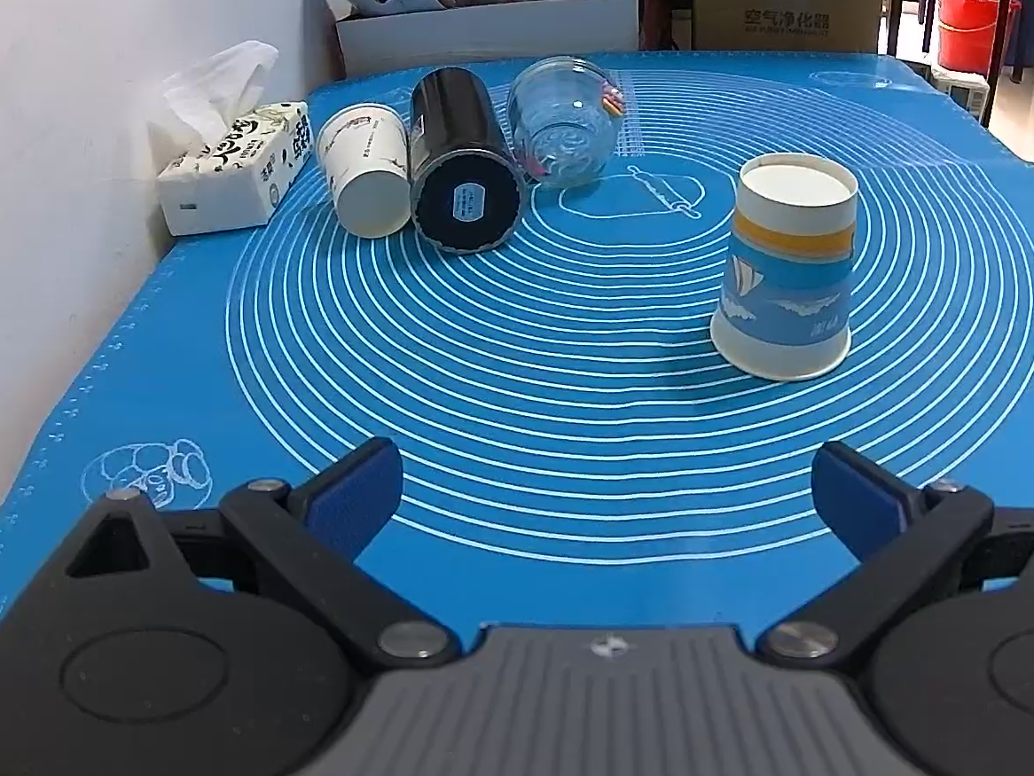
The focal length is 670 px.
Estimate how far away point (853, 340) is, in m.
0.31
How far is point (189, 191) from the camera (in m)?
0.41
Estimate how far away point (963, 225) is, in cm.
39.7
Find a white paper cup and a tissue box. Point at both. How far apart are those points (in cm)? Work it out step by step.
White paper cup: pixel (783, 312), depth: about 27.7 cm
Tissue box: pixel (231, 184), depth: about 40.8 cm
Offset in the image plane: about 35.0 cm
Depth offset = 40.8 - 27.7 = 13.1 cm
Distance = sqrt(offset in the image plane^2 + depth offset^2) = sqrt(35.0^2 + 13.1^2) = 37.4 cm
